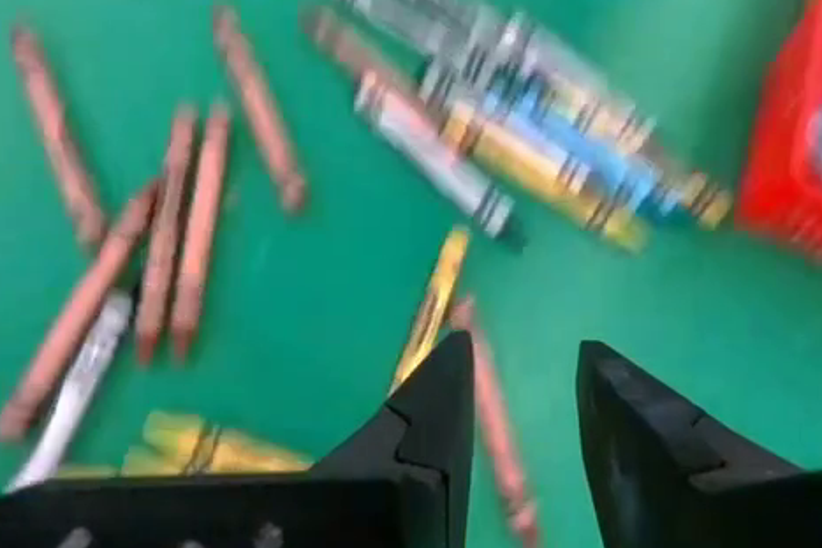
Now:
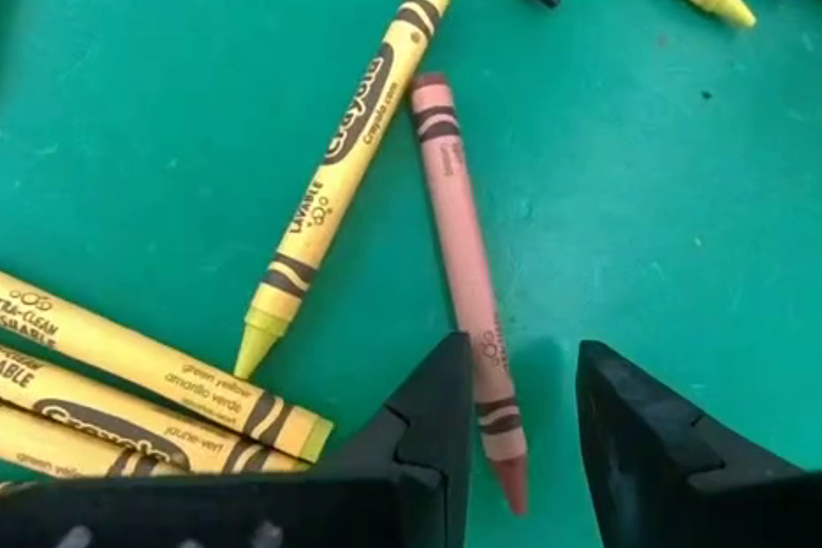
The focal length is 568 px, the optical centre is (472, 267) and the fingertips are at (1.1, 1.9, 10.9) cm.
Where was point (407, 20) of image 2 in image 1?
[442, 268]
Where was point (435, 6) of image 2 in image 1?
[457, 259]
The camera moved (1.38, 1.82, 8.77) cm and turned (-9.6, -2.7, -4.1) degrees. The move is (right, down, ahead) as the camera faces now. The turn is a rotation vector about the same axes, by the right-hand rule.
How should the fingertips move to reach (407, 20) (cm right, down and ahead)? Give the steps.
In image 1: (442, 268)
Lens distortion: small
Corrected for the turn = (442, 268) rotated by (9.6, 2.7, 4.1) degrees = (472, 171)
Disparity in y = 171 − 20 = 151 px
Pixels from centre = 171 − 267 = -96 px
Depth = (focal length × move down − pixels from centre × move ahead) / disparity = (568 × 1.82 − (-96) × 8.77) / 151 = (1033.76 − (-841.92)) / 151 = 1875.68 / 151 = 12.4 cm
Right of the camera = (x − centre x) × depth / focal length = (407 − 472) × 12.4 / 568 = -1.4 cm
Down from the camera = (y − centre y) × depth / focal length = (20 − 267) × 12.4 / 568 = -5.4 cm
Offset = (right, down, depth) − fingertips = (-1.4, -5.4, 12.4) − (1.1, 1.9, 10.9) = (-2.5, -7.3, 1.5) cm
Between the fingers? no
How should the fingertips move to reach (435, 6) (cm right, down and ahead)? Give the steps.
In image 1: (457, 259)
Lens distortion: small
Corrected for the turn = (457, 259) rotated by (9.6, 2.7, 4.1) degrees = (488, 163)
Disparity in y = 163 − 6 = 157 px
Pixels from centre = 163 − 267 = -104 px
Depth = (focal length × move down − pixels from centre × move ahead) / disparity = (568 × 1.82 − (-104) × 8.77) / 157 = (1033.76 − (-912.08)) / 157 = 1945.84 / 157 = 12.4 cm
Right of the camera = (x − centre x) × depth / focal length = (435 − 472) × 12.4 / 568 = -0.8 cm
Down from the camera = (y − centre y) × depth / focal length = (6 − 267) × 12.4 / 568 = -5.7 cm
Offset = (right, down, depth) − fingertips = (-0.8, -5.7, 12.4) − (1.1, 1.9, 10.9) = (-1.9, -7.6, 1.5) cm
Between the fingers? no
